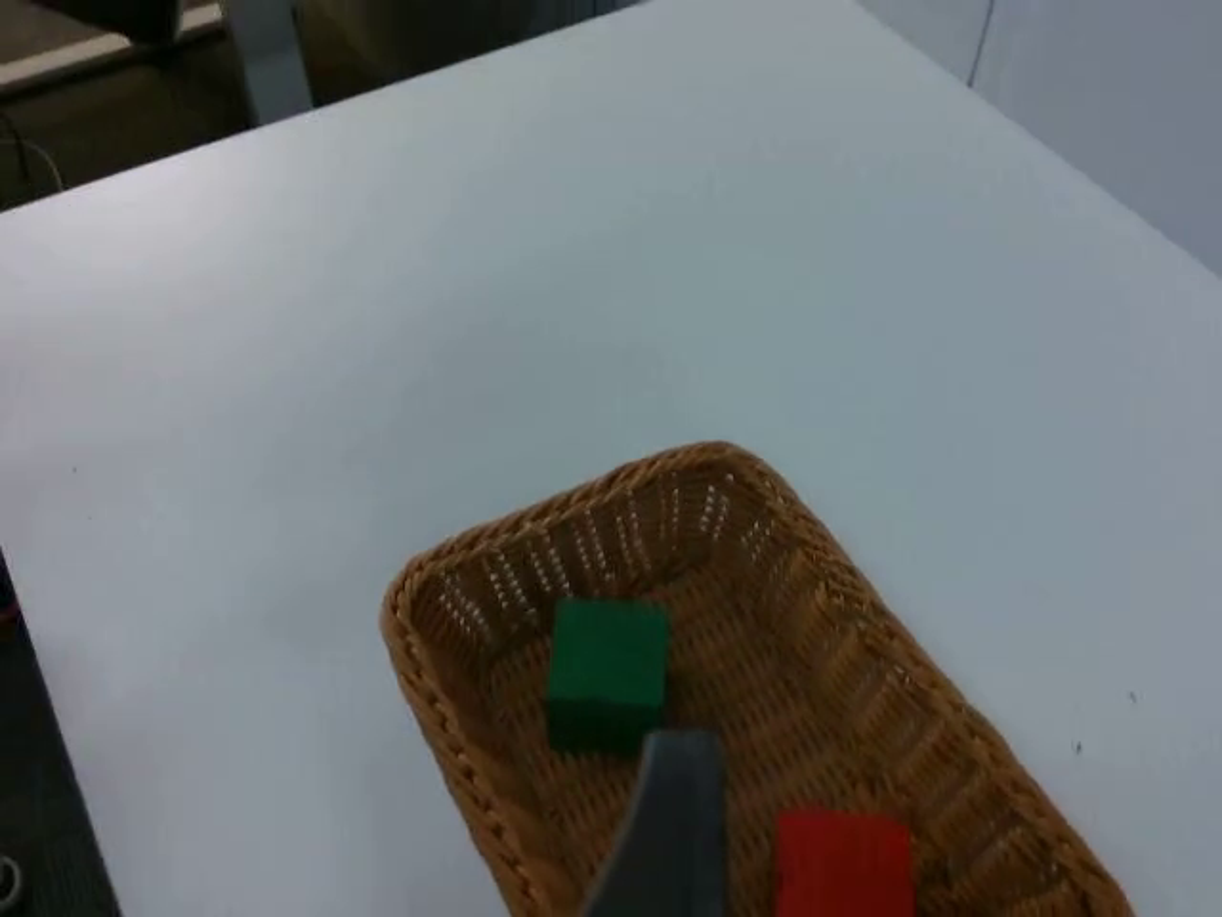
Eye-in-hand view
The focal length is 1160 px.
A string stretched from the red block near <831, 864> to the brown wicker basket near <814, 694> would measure 0.108 m.
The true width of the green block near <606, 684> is 0.047 m.
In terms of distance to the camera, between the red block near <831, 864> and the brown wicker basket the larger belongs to the brown wicker basket.
